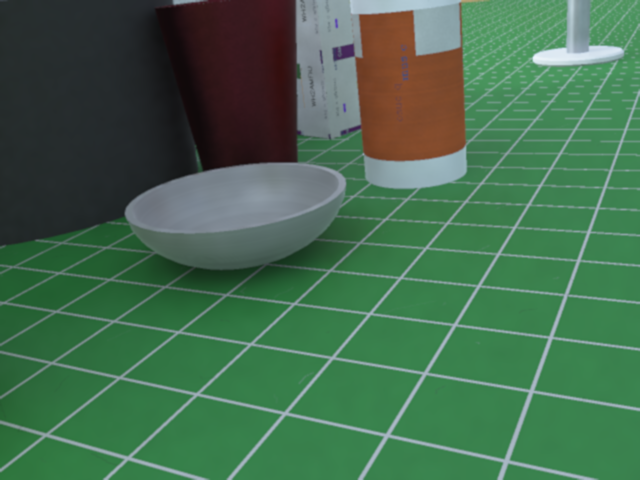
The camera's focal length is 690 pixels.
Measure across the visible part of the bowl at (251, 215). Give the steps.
True size ≈ 8.4 cm
Endpoints: (134, 232), (341, 202)
Size in pixels = sqrt((341 - 134)^2 + (232 - 202)^2) = 209 px
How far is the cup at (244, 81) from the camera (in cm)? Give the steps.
True size ≈ 6.4 cm
Endpoints: (178, 88), (296, 77)
Size in pixels = sqrt((296 - 178)^2 + (88 - 77)^2) = 119 px
Depth = focal length * true size / size in pixels = 690 * 6.4 / 119 = 37.1 cm
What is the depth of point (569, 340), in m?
0.208
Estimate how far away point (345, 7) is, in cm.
47.6
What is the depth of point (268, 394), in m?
0.198
